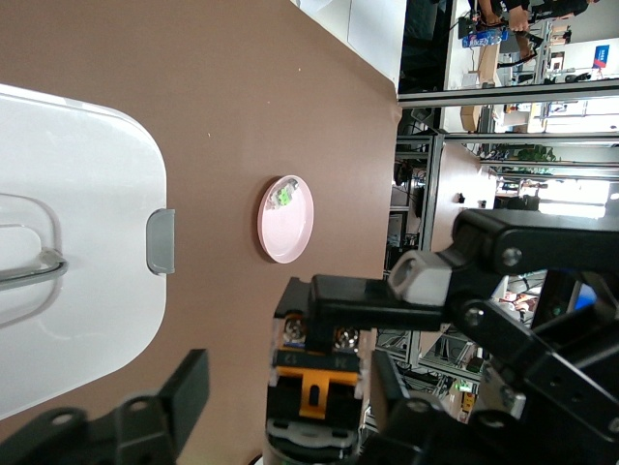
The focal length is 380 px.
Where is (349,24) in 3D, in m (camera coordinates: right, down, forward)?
(0.093, -0.530, 0.933)

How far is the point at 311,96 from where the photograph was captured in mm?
829

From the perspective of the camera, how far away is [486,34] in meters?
1.929

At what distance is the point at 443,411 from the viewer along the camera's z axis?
0.114 meters

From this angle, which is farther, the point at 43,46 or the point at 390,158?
the point at 390,158

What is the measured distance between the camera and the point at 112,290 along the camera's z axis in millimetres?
330

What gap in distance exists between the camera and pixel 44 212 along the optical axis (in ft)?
0.908

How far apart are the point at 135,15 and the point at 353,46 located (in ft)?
2.054

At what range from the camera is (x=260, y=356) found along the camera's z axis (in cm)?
78.5

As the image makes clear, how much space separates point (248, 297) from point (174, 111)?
0.361m

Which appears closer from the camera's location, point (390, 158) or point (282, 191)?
point (282, 191)

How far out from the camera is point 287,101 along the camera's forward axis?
756 millimetres

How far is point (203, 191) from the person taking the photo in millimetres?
599

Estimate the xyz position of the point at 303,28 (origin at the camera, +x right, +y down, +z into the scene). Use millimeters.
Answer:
(-19, -429, 770)

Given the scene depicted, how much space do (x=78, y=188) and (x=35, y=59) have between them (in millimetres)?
201

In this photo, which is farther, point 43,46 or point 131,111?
point 131,111

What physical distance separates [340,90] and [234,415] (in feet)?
2.549

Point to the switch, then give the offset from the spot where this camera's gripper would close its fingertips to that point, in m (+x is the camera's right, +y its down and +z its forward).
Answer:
(314, 372), offset (0.011, -0.003, 0.000)
